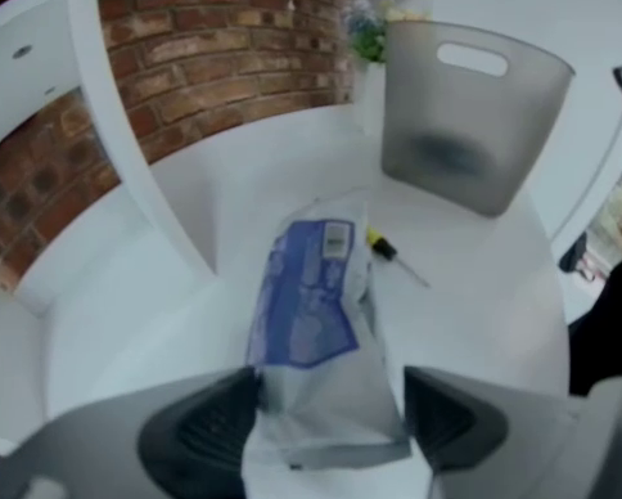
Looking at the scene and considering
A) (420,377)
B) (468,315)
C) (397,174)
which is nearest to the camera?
(420,377)

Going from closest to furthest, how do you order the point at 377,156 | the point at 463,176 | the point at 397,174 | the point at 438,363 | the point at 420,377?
the point at 420,377 → the point at 438,363 → the point at 463,176 → the point at 397,174 → the point at 377,156

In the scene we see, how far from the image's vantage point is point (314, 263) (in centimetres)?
14.2

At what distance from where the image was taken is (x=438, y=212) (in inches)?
9.30

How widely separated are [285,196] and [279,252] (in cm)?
14.7

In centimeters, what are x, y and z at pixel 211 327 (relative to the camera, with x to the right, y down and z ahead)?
(-8.5, 6.3, 14.6)

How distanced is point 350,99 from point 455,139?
656 millimetres

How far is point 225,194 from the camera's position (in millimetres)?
297

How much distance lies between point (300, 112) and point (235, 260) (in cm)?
44.6

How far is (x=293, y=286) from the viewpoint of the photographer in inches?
5.08

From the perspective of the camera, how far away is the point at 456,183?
23.2cm

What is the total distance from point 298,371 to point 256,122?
1.514 feet

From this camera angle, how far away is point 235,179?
33.3 cm

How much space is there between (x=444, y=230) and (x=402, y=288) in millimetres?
116

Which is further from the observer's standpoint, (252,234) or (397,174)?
(397,174)

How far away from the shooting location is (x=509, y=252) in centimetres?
17.9

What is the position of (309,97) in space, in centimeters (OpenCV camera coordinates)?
(-1.5, -47.7, 53.7)

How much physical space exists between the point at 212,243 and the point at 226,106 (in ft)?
1.191

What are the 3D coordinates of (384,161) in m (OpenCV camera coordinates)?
(0.119, -0.149, 0.299)

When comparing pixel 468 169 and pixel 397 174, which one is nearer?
pixel 468 169

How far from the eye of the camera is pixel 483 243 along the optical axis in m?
0.191

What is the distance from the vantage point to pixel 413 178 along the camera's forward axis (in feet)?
0.915
